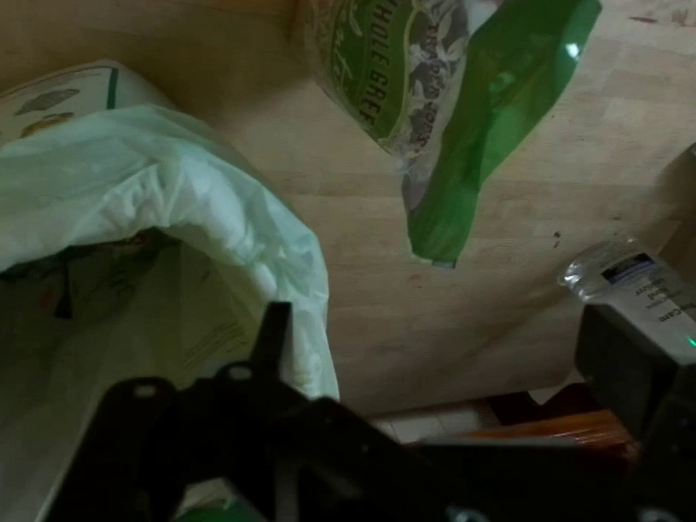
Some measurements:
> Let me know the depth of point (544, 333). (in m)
0.737 meters.
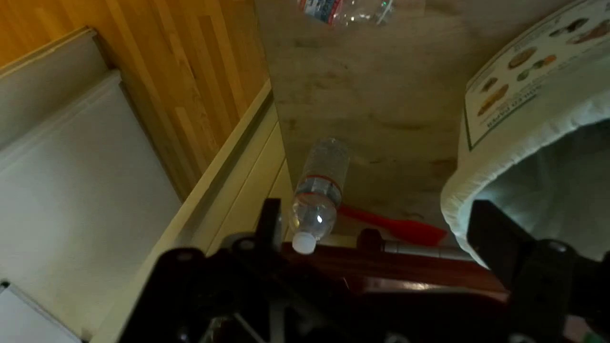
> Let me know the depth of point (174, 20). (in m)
1.423 meters.
